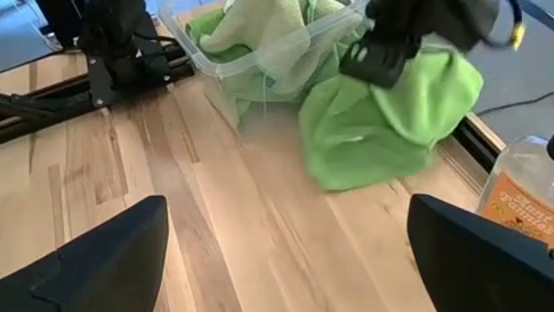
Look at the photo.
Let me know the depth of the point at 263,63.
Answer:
Approximately 18.5 inches.
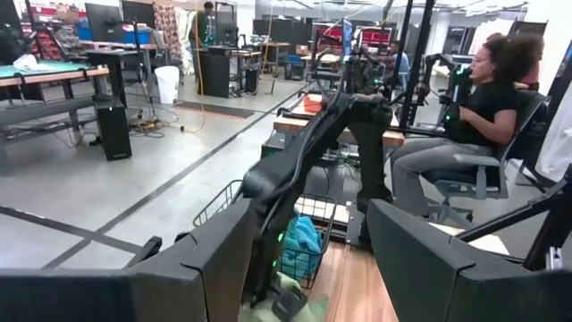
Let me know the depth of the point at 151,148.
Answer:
Approximately 134.5 inches.
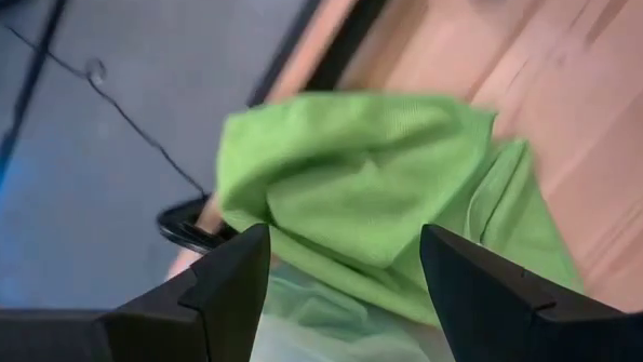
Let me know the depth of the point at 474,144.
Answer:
Approximately 10.2 inches.
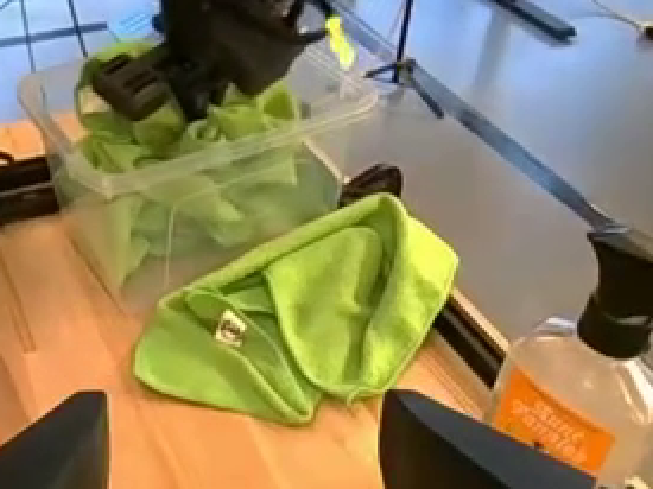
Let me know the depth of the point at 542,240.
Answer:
Approximately 87.6 inches.
